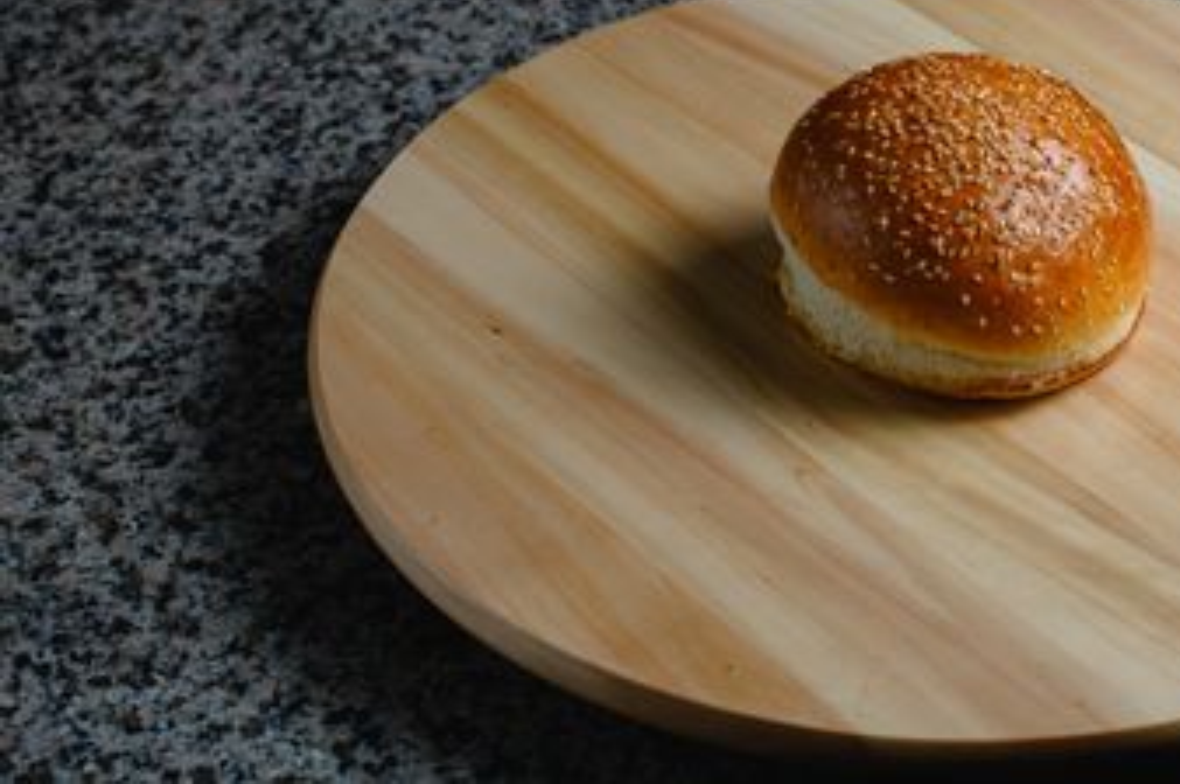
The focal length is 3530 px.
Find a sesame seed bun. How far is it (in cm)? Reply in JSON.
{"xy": [961, 225], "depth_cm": 102.5}
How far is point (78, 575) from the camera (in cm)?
102.5
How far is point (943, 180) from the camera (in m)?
1.035
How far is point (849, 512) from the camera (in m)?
1.004
